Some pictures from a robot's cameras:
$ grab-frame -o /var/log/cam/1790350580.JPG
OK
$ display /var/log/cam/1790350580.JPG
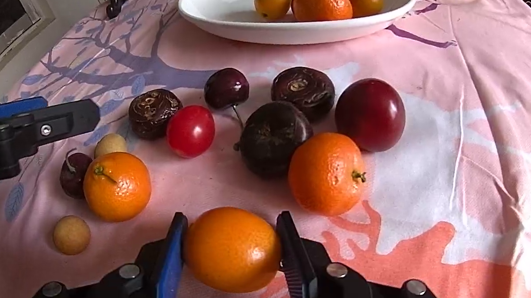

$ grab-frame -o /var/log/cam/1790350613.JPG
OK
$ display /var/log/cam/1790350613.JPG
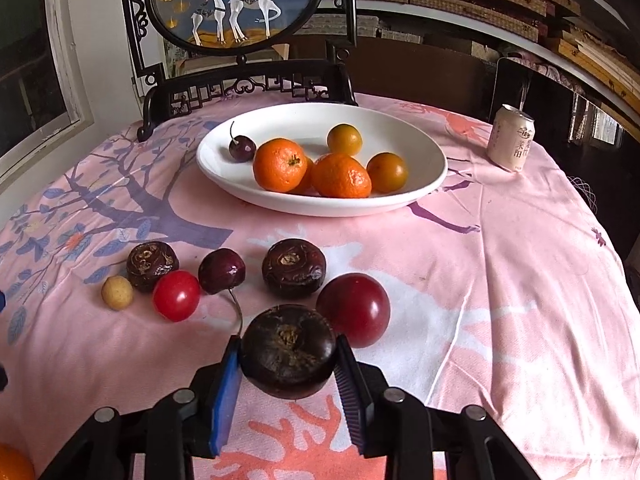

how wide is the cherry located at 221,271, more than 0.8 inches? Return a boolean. True
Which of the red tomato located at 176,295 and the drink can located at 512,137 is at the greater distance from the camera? The drink can is farther.
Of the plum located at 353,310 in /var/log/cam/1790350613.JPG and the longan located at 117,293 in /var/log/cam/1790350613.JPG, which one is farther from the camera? The longan sits farther back.
